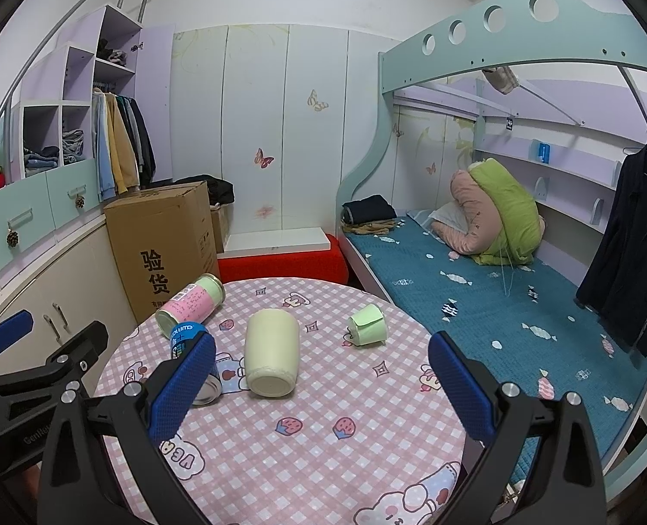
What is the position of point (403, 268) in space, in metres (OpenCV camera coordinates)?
(0.393, 0.028, 1.255)

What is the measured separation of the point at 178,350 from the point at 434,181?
6.652 ft

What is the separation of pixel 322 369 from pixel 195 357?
302 mm

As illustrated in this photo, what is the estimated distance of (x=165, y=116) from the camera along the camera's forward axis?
125.0 centimetres

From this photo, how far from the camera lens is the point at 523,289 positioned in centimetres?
104.6

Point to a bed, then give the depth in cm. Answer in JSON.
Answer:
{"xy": [475, 282], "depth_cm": 112.6}

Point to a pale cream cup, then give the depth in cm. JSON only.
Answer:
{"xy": [271, 354], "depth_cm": 30.4}

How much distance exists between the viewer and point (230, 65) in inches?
49.27

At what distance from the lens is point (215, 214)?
53.59 inches

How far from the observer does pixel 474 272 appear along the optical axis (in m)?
1.21

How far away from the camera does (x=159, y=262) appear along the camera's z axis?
100.8 centimetres

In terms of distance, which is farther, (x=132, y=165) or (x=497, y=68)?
(x=132, y=165)

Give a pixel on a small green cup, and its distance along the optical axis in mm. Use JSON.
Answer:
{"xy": [367, 325], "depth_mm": 382}

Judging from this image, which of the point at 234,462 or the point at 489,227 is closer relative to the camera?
the point at 234,462

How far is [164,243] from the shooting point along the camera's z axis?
0.97 m

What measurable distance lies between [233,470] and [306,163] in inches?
66.56

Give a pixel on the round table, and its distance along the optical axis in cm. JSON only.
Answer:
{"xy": [307, 462], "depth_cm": 23.1}

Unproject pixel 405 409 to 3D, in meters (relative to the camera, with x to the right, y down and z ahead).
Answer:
(0.107, 0.192, 0.294)

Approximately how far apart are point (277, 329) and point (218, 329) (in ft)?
0.53

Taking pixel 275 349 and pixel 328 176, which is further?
pixel 328 176

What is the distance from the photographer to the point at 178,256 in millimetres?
1016
